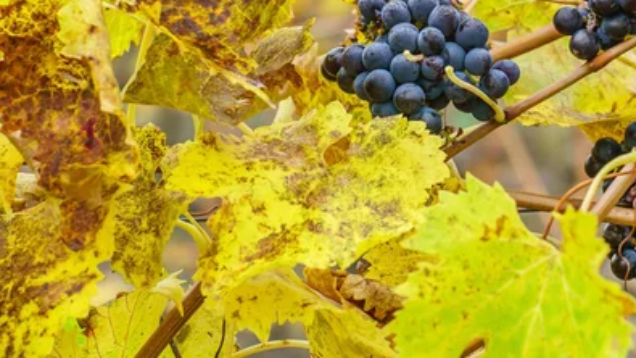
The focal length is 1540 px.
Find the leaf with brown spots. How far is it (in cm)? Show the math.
Location: (306, 191)
Edge pixels: (165, 184), (441, 162)
Size in the image = sqrt((441 - 165)^2 + (184 - 162)^2) = 277 px
Physical size: about 12.2 cm
Depth = focal length * physical size / size in the image = 1540 * 12.2 / 277 = 67.8 cm
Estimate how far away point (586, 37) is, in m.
0.740
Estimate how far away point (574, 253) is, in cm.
61.1
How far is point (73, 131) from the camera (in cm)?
65.8
